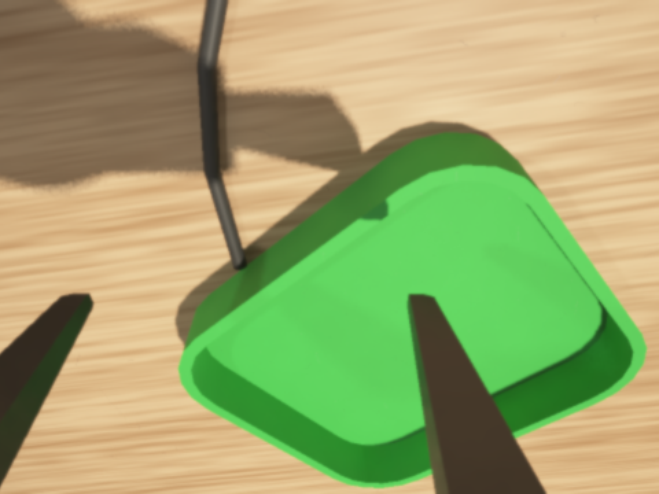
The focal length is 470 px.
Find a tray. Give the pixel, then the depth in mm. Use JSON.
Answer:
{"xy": [353, 321], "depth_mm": 202}

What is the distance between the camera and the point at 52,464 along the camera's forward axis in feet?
0.897

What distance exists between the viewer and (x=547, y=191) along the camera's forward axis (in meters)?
0.167

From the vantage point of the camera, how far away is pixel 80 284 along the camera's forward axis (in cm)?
19.2

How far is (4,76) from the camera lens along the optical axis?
14.3 cm

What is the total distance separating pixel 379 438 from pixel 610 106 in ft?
0.641

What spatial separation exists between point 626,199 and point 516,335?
0.241 feet

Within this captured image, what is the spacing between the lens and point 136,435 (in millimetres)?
257

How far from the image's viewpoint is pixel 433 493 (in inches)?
11.80

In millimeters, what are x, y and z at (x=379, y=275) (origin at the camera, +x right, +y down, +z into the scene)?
(20, 11, 186)

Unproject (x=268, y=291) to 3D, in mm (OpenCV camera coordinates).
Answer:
(-21, 16, 163)

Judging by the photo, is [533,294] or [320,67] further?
[533,294]

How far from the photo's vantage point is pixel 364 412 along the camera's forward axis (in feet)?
0.791

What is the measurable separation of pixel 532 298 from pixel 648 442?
154 millimetres

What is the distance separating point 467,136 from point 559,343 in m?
0.117

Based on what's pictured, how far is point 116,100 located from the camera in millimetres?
147

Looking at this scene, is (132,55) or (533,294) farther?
(533,294)
